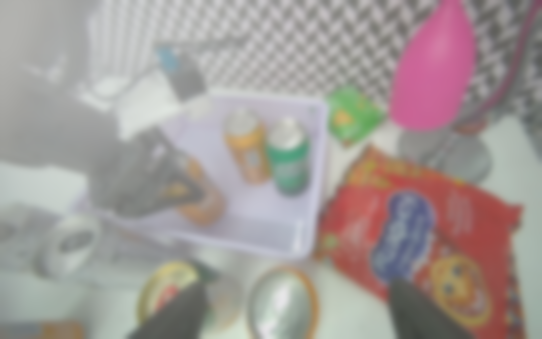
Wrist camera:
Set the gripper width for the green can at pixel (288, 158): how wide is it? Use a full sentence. The green can at pixel (288, 158) is roughly 0.062 m across.
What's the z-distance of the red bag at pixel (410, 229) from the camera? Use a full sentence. The distance from the camera to the red bag at pixel (410, 229) is 0.250 m.
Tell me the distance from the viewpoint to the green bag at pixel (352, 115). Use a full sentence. From the lens, the green bag at pixel (352, 115) is about 0.392 m away.
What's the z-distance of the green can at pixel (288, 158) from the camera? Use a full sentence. The distance between the camera and the green can at pixel (288, 158) comes out to 0.254 m.
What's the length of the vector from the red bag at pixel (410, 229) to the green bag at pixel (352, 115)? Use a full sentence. In the real scene, the red bag at pixel (410, 229) and the green bag at pixel (352, 115) are separated by 0.234 m, point to point.
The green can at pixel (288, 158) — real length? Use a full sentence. Along its longest axis, the green can at pixel (288, 158) measures 0.122 m.
